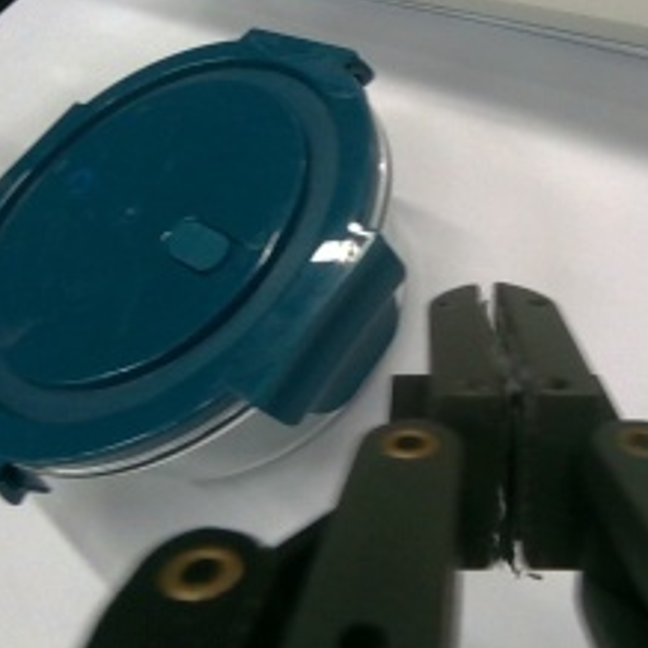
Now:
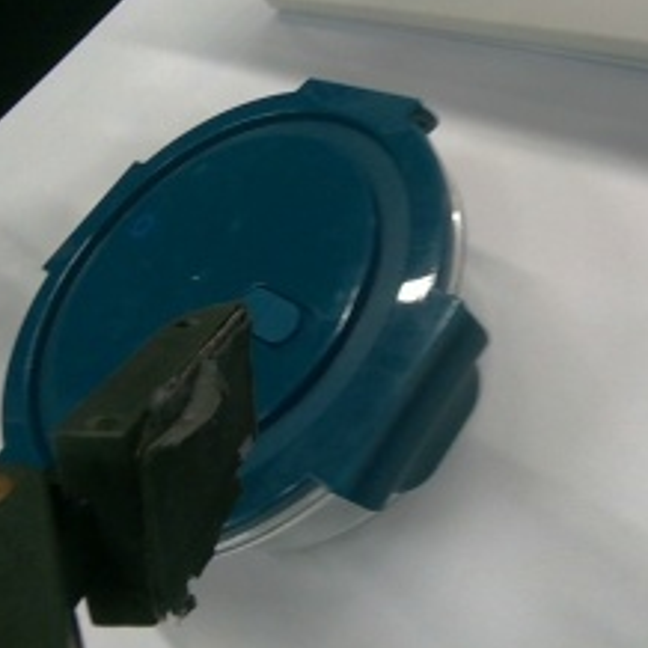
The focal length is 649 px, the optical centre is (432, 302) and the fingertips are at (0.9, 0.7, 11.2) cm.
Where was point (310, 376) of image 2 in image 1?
[235, 301]
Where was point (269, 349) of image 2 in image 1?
[197, 276]
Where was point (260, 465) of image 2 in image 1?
[183, 379]
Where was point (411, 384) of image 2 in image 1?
[330, 309]
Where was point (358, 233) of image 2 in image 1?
[288, 174]
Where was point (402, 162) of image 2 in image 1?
[336, 110]
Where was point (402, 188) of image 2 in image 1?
[334, 135]
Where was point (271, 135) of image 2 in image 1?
[213, 80]
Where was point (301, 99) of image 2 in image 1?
[243, 47]
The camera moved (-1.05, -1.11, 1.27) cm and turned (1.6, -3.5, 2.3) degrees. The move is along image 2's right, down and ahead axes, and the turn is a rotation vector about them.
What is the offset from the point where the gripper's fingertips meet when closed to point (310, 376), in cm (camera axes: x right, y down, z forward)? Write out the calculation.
In image 1: (235, 301)
Lens distortion: small
Corrected for the turn = (235, 301) rotated by (-1.6, 3.5, -2.3) degrees = (278, 326)
Parallax in y = 326 - 376 = -50 px
Pixels from centre = 326 - 302 = 24 px
Depth = (focal length * move down - pixels from centre * move ahead) / parallax = (649 * (-1.11) - 24 * 1.27) / (-50) = (-720.39 - 30.48) / (-50) = -750.87 / (-50) = 15.0 cm
Right of the camera = (x - centre x) * depth / focal length = (310 - 432) * 15.0 / 649 = -2.8 cm
Down from the camera = (y - centre y) * depth / focal length = (376 - 302) * 15.0 / 649 = 1.7 cm
Offset = (right, down, depth) - fingertips = (-2.8, 1.7, 15.0) - (0.9, 0.7, 11.2) = (-3.7, 1.0, 3.8) cm
Between the fingers? no
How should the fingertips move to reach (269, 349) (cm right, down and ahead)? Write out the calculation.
In image 1: (197, 276)
Lens distortion: small
Corrected for the turn = (197, 276) rotated by (-1.6, 3.5, -2.3) degrees = (241, 303)
Parallax in y = 303 - 349 = -46 px
Pixels from centre = 303 - 302 = 1 px
Depth = (focal length * move down - pixels from centre * move ahead) / parallax = (649 * (-1.11) - 1 * 1.27) / (-46) = (-720.39 - 1.27) / (-46) = -721.66 / (-46) = 15.7 cm
Right of the camera = (x - centre x) * depth / focal length = (269 - 432) * 15.7 / 649 = -3.9 cm
Down from the camera = (y - centre y) * depth / focal length = (349 - 302) * 15.7 / 649 = 1.1 cm
Offset = (right, down, depth) - fingertips = (-3.9, 1.1, 15.7) - (0.9, 0.7, 11.2) = (-4.8, 0.4, 4.5) cm
Between the fingers? no
